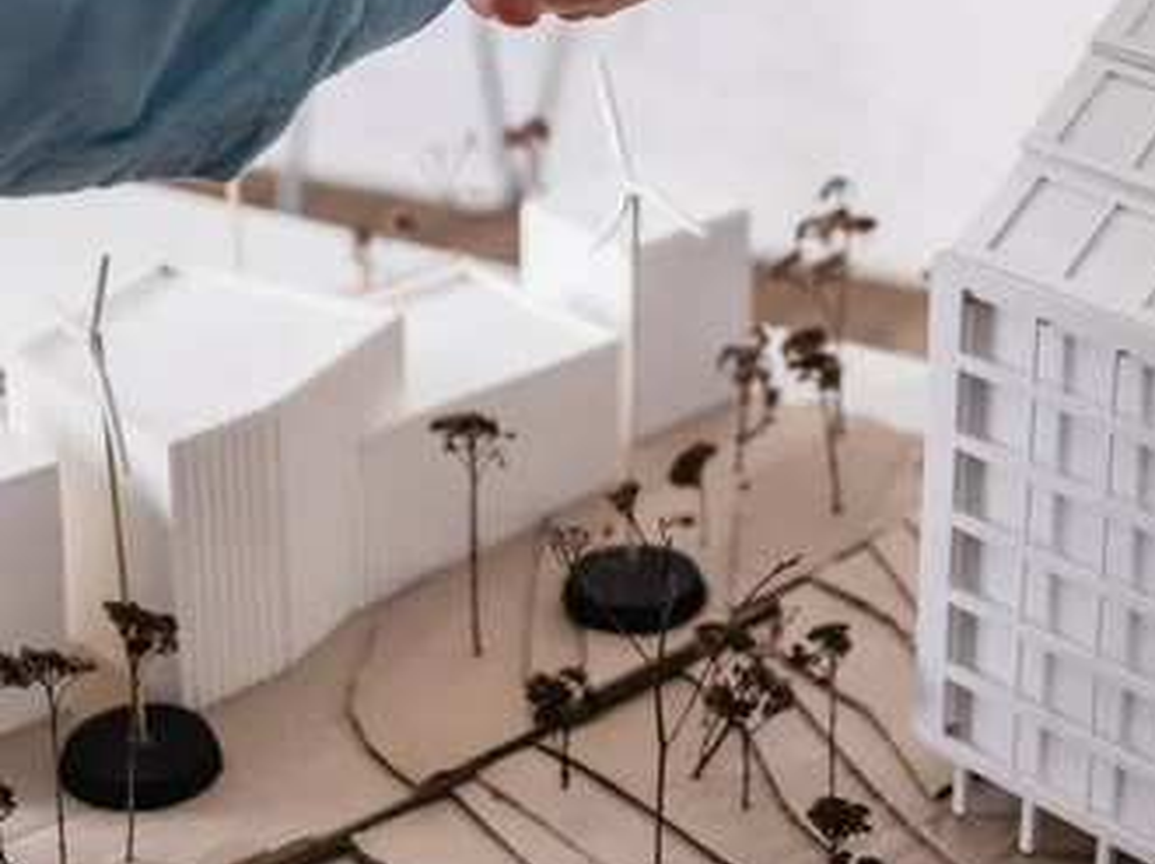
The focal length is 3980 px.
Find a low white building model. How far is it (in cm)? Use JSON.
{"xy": [502, 386], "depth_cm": 132.4}
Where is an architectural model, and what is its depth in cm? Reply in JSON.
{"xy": [663, 281], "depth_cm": 140.2}
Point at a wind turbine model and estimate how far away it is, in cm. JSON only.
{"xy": [635, 568], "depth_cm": 130.1}
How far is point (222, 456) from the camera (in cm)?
122.1
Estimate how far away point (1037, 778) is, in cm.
116.7
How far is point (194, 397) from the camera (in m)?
1.234
